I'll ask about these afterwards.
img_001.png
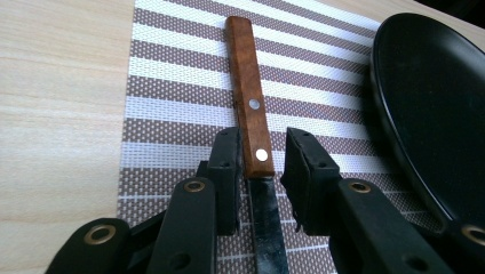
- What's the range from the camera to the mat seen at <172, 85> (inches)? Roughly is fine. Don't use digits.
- five inches
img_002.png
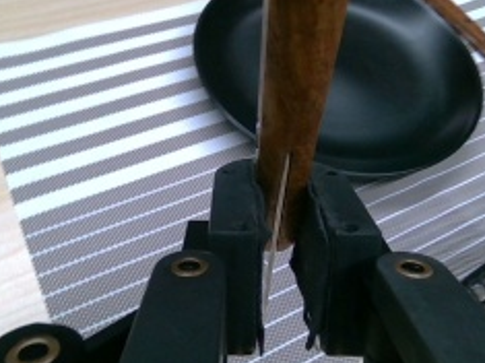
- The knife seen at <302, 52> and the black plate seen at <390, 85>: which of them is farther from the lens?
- the black plate
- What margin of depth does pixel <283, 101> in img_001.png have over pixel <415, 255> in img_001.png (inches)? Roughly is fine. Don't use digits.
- four inches
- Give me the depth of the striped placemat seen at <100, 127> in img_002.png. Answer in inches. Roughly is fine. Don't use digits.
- twelve inches
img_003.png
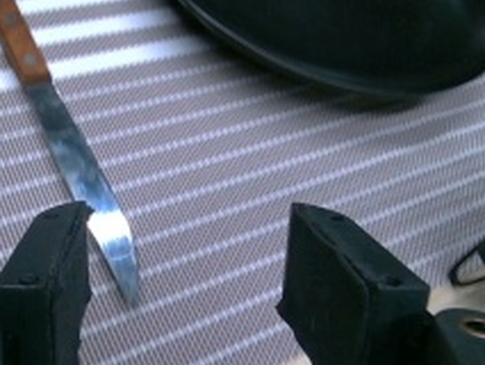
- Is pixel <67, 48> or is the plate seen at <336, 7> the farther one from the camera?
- the plate seen at <336, 7>
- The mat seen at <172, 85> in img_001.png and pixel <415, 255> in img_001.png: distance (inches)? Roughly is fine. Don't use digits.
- four inches
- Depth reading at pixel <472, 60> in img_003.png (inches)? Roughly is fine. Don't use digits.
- eleven inches
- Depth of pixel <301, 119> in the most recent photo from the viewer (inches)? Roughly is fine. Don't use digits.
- ten inches
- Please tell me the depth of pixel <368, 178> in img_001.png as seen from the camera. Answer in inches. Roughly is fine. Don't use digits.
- six inches
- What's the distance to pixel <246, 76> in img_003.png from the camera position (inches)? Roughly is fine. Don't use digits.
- ten inches
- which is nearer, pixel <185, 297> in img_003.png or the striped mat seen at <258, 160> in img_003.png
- pixel <185, 297> in img_003.png
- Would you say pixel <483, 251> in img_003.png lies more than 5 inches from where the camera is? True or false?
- true
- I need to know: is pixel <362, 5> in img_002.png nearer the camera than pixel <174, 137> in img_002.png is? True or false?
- false
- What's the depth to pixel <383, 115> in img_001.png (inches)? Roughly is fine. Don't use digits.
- five inches
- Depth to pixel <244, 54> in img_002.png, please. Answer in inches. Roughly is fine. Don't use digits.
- thirteen inches
